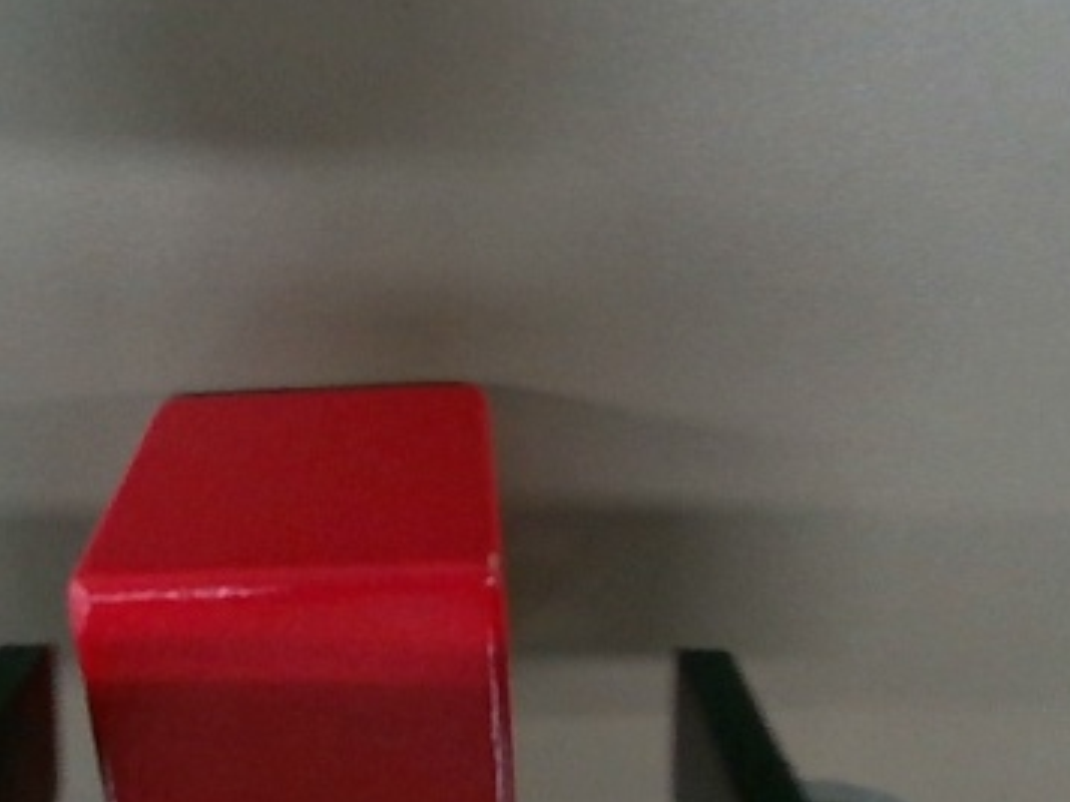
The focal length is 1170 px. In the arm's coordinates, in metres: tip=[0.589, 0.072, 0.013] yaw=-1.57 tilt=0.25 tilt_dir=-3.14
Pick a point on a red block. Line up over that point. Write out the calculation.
Red block: pixel (302, 692)
Spot straight below the gripper: (366, 684)
Gap right in the picture ≈ -0.005 m
Gap up in the picture ≈ 0.021 m
Picture right, in the arm's axes = (cos(yaw), sin(yaw)) = (cos(-1.57), sin(-1.57)) = (0.001, -1.000)
Picture up, in the arm's axes = (-sin(yaw), cos(yaw)) = (1.000, 0.001)
Move = gap right × picture right + gap up × picture up = -0.005 × (0.001, -1.000) + 0.021 × (1.000, 0.001) = (0.021, 0.005) m
New position = tip + move = (0.589, 0.072) + (0.021, 0.005) = (0.610, 0.077) m
Distance to move = √(0.021² + 0.005²) = 0.022 m
Lined up to begin with (within 0.02 m)? 0.022 ≥ 0.02, so no
